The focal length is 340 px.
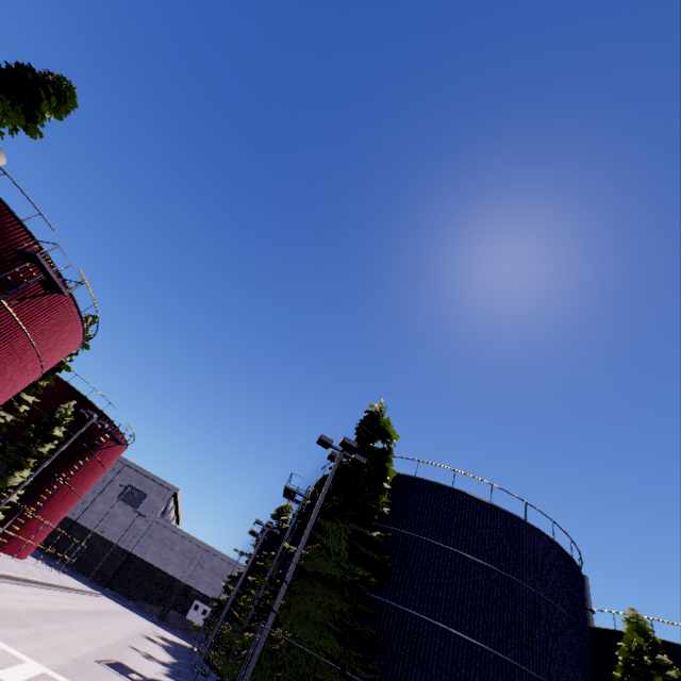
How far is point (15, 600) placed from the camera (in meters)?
15.9

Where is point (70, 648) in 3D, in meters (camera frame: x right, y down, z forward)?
(-10.58, 12.09, 13.36)

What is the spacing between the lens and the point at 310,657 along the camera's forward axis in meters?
11.8

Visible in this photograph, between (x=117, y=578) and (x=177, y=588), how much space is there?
10565 mm

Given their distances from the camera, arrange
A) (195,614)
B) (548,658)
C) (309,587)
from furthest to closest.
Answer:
(195,614), (548,658), (309,587)

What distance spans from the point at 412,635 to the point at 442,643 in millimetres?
1223

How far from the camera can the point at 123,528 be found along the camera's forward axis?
55500 millimetres

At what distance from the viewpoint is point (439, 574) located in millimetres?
15977

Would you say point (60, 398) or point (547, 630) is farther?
point (60, 398)

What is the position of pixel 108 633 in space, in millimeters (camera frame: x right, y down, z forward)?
(-13934, 17569, 20406)

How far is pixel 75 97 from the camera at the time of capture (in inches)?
650

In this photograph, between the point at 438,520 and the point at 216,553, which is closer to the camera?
the point at 438,520

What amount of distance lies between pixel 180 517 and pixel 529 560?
80501 millimetres

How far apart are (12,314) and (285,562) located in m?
20.4

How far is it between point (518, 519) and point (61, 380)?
3867 cm

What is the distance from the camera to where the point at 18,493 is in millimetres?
25844

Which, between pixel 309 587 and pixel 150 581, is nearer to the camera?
pixel 309 587

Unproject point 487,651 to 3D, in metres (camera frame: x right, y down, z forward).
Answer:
(6.14, 12.97, 14.19)

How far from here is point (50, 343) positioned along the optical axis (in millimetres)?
20766

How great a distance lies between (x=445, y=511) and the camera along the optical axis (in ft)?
59.1

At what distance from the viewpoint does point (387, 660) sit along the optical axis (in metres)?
14.0

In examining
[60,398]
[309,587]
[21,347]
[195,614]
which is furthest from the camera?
[195,614]

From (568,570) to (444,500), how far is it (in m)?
7.64
